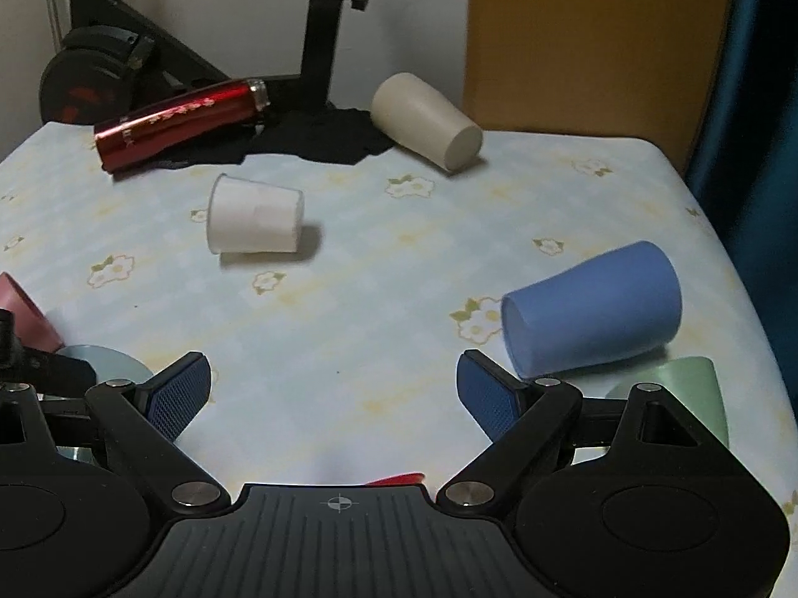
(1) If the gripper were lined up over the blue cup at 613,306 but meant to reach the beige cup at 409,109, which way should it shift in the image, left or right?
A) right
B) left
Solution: B
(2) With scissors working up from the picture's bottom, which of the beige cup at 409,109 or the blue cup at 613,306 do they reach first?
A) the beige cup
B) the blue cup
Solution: B
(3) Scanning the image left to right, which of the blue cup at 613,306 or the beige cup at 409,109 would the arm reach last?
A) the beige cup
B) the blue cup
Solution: B
